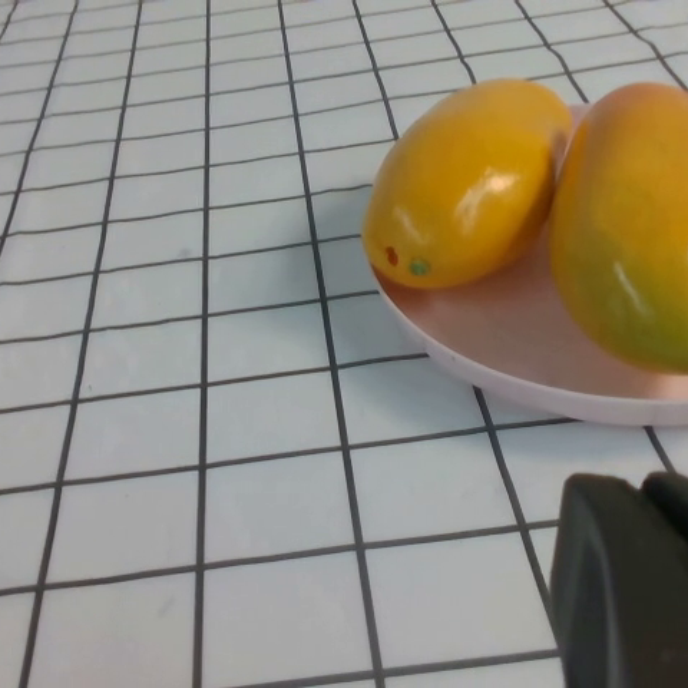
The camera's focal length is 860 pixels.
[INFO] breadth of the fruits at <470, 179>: 6.0 centimeters
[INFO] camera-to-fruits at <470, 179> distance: 29.9 centimeters
